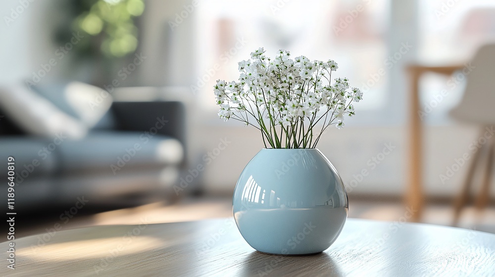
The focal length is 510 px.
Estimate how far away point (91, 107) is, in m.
2.912
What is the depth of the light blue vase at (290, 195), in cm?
76.8
